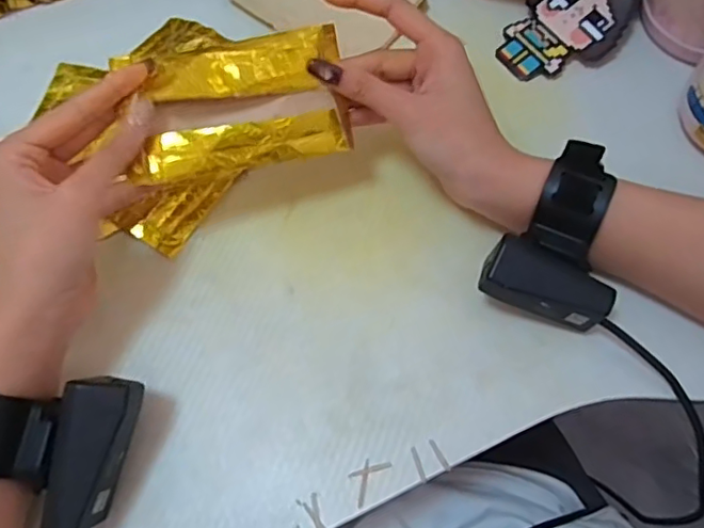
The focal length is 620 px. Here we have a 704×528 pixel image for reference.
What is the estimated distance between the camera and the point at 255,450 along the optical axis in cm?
35.2

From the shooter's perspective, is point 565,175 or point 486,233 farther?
point 486,233

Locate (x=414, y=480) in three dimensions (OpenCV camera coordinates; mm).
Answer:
(34, 113, 338)

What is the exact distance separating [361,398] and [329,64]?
0.623 ft

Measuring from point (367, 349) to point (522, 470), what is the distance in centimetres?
17.5

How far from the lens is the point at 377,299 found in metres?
0.378

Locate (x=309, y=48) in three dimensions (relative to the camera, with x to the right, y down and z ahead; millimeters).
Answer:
(-24, -124, 347)

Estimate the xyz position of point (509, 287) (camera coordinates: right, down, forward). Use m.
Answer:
(0.087, 0.012, 0.335)

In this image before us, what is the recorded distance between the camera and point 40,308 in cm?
31.8

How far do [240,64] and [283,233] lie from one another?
109 millimetres

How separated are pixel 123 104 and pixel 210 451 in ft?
0.643

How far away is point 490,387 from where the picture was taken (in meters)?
0.352

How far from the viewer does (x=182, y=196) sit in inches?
15.94

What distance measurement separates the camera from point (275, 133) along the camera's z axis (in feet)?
1.142

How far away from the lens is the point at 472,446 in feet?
1.128

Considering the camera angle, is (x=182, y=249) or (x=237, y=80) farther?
(x=182, y=249)

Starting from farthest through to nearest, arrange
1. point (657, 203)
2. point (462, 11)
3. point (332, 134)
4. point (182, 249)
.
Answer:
point (462, 11) → point (182, 249) → point (332, 134) → point (657, 203)

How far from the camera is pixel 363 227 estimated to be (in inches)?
15.55

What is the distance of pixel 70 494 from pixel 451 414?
192 millimetres

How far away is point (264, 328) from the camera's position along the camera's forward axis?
37.4 centimetres

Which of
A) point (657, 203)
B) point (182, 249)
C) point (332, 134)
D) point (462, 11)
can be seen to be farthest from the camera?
point (462, 11)

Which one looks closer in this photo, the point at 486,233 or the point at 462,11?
the point at 486,233

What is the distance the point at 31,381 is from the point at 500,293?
240 mm
